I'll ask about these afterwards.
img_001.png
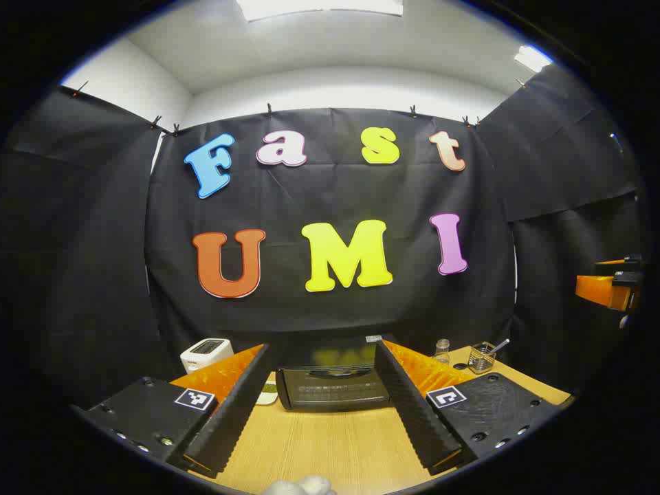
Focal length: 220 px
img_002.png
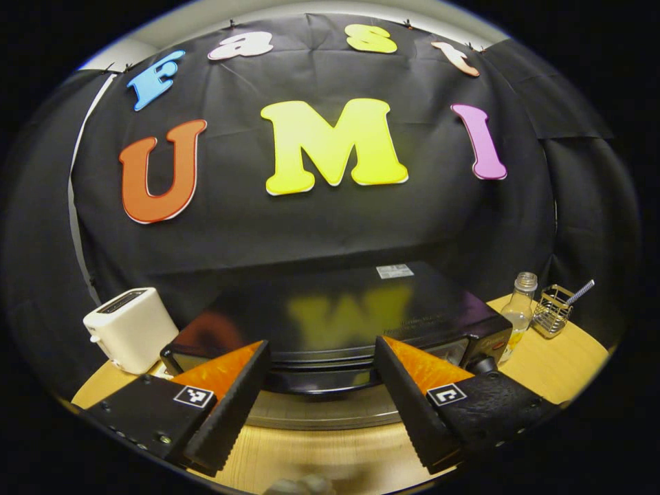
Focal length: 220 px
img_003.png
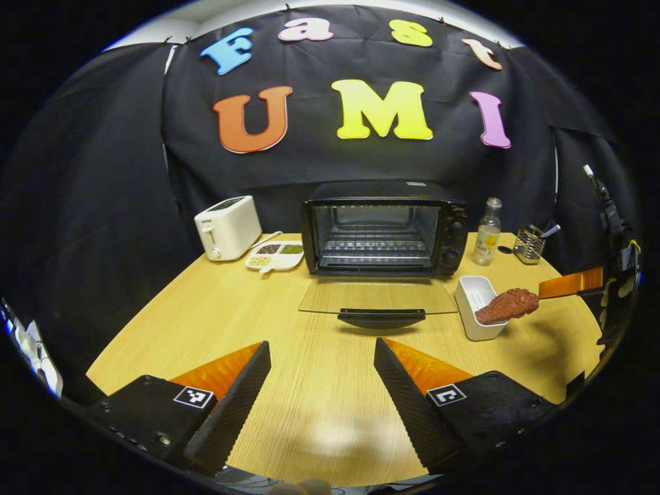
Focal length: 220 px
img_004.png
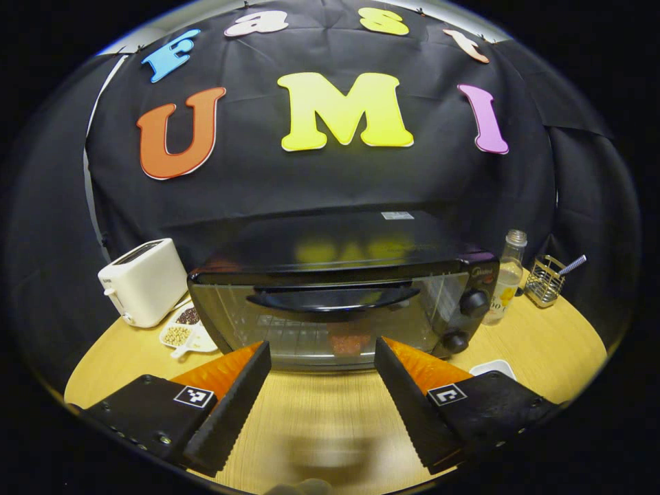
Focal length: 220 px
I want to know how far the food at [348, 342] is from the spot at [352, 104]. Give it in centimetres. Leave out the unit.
59.7
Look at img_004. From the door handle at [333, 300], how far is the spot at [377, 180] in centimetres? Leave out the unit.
45.6
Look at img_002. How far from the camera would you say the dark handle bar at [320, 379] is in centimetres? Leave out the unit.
12.8
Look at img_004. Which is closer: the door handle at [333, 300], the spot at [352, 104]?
door handle at [333, 300]
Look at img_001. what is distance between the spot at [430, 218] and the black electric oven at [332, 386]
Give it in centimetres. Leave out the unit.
77.9
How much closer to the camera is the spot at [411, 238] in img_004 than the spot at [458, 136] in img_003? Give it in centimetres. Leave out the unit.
36.7
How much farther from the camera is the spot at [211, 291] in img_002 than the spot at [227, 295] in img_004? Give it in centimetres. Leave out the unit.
29.7
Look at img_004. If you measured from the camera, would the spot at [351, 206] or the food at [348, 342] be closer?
food at [348, 342]
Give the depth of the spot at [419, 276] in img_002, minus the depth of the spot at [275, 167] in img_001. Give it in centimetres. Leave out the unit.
-59.9
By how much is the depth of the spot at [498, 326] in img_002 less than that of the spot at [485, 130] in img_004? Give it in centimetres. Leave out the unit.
30.1
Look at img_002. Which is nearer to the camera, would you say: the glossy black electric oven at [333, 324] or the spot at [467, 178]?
glossy black electric oven at [333, 324]
